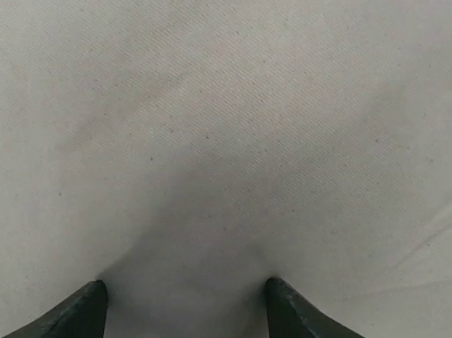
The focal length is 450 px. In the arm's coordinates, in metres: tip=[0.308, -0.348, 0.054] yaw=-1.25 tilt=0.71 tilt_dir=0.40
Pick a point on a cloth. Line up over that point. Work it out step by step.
Cloth: pixel (2, 119)
Going straight down, the gripper lands at: (188, 281)
Gap right in the image: about -0.057 m
Gap up in the image: about 0.053 m
Image right, in the arm's axes = (cos(yaw), sin(yaw)) = (cos(-1.25), sin(-1.25)) = (0.315, -0.949)
Image up, in the arm's axes = (-sin(yaw), cos(yaw)) = (0.949, 0.315)
Move = gap right * image right + gap up * image up = -0.057 * (0.315, -0.949) + 0.053 * (0.949, 0.315) = (0.032, 0.071) m
New position = tip + move = (0.308, -0.348) + (0.032, 0.071) = (0.340, -0.277) m
Length of the move = sqrt(0.032^2 + 0.071^2) = 0.078 m
Lined up before moving (within 0.02 m)? 0.078 >= 0.02, so no
